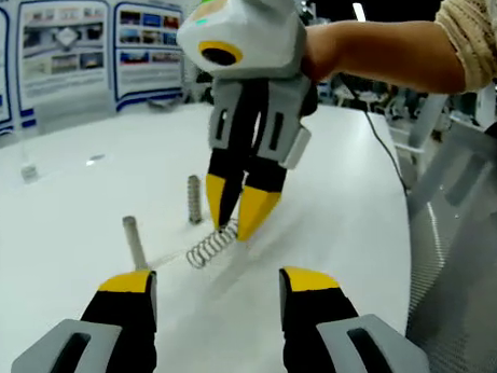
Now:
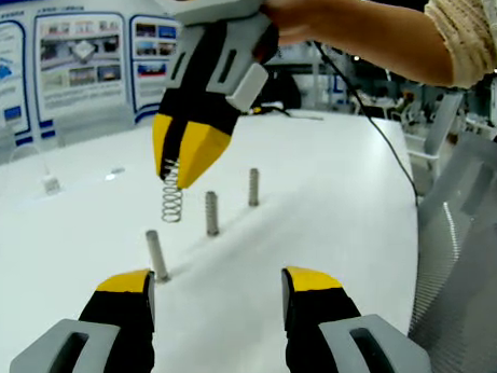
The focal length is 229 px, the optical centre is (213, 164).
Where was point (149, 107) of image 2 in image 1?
[131, 95]
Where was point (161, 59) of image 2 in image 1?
[144, 47]
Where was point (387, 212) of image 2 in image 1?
[376, 203]
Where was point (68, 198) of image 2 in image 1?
[50, 187]
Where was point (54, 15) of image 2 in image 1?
[39, 2]
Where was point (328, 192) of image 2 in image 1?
[315, 181]
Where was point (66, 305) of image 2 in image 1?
[46, 302]
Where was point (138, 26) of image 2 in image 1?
[123, 13]
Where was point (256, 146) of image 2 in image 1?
hidden
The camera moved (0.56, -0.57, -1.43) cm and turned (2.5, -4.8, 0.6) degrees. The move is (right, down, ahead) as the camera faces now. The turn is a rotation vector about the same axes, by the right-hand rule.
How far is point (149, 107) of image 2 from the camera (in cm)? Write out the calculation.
Match in image 1: (131, 95)
Lens distortion: too large to triangulate
Depth ≈ 235.7 cm
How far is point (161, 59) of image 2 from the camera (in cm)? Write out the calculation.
Match in image 1: (144, 47)
Lens distortion: too large to triangulate
Depth ≈ 232.2 cm
